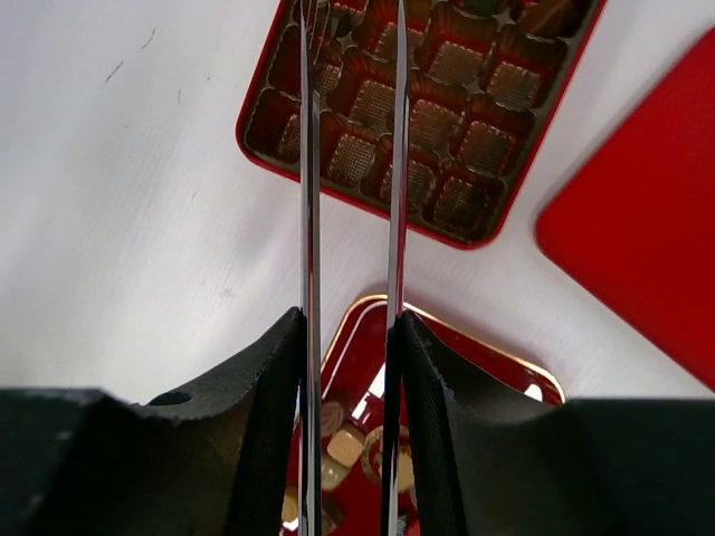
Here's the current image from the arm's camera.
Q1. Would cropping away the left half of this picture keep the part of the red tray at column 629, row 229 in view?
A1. yes

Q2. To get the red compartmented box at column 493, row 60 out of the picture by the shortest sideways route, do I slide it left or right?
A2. right

